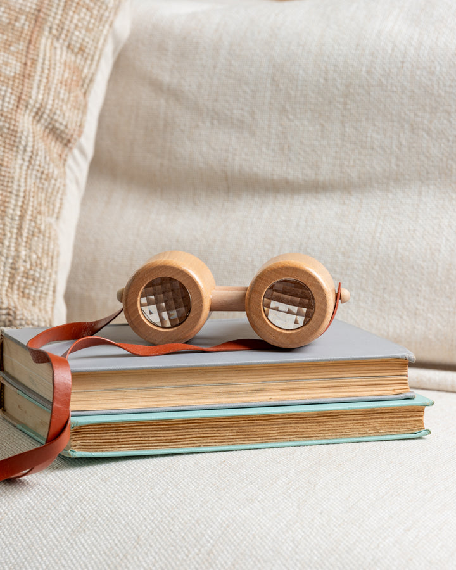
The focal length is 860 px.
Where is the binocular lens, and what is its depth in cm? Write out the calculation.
Pixel: (289, 304)
Endpoints: (265, 293), (313, 315)
Span in pixels = sqrt((313 - 265)^2 + (315 - 293)^2) = 53 px
Real span: about 3.0 cm
Depth = focal length * real span / span in pixels = 860 * 3.0 / 53 = 48.7 cm
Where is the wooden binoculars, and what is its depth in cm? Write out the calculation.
Pixel: (265, 301)
Endpoints: (117, 297), (347, 299)
Span in pixels = sqrt((347 - 117)^2 + (299 - 297)^2) = 230 px
Real span: about 13.1 cm
Depth = focal length * real span / span in pixels = 860 * 13.1 / 230 = 49.0 cm
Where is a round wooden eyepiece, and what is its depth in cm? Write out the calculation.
Pixel: (290, 300)
Endpoints: (271, 343), (311, 257)
Span in pixels = sqrt((311 - 271)^2 + (343 - 257)^2) = 95 px
Real span: about 5.4 cm
Depth = focal length * real span / span in pixels = 860 * 5.4 / 95 = 48.9 cm
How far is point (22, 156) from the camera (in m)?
0.62
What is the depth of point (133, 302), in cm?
48.9
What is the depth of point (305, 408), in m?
0.47
